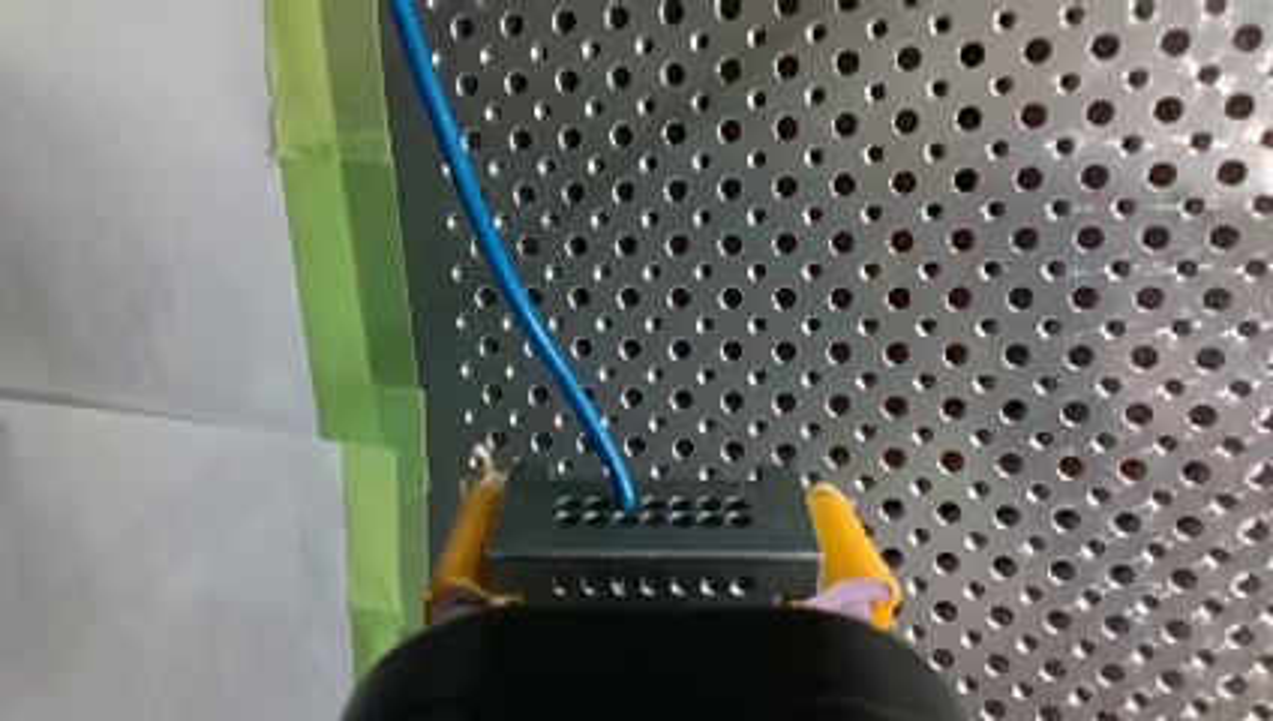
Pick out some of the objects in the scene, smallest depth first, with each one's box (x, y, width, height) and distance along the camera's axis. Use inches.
green tape: [267, 0, 162, 673]; 14.0 in
white paper sheet: [0, 0, 315, 433]; 15.8 in
white paper sheet: [0, 400, 351, 321]; 18.0 in

